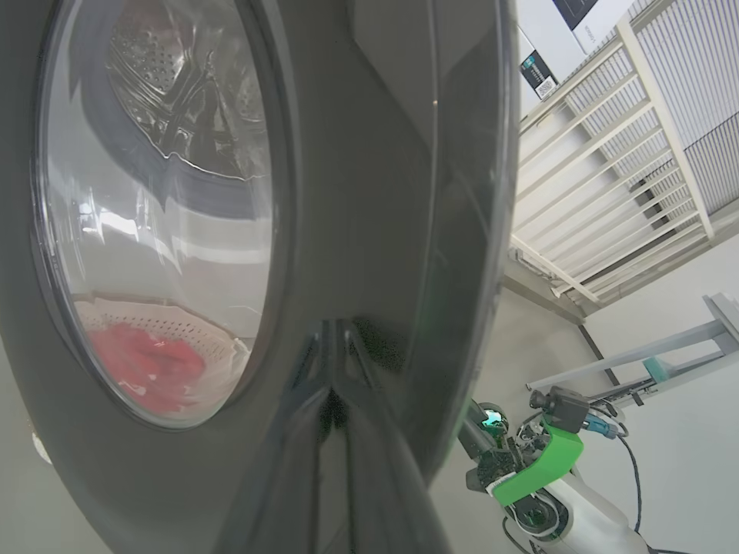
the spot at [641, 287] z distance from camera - 235.3 cm.
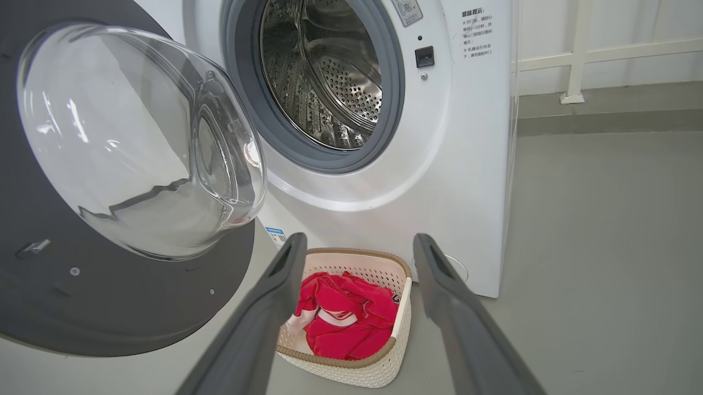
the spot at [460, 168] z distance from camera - 40.1 cm.
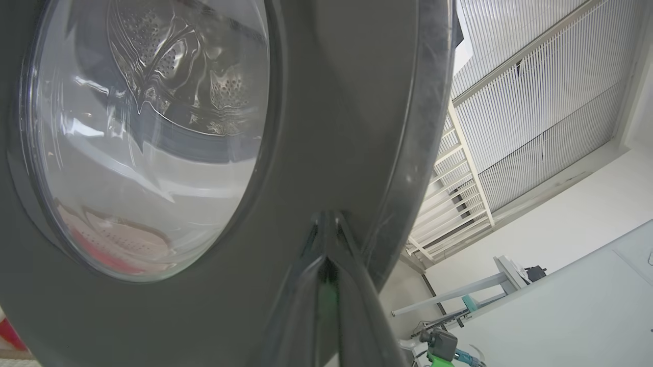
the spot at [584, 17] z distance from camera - 135.7 cm.
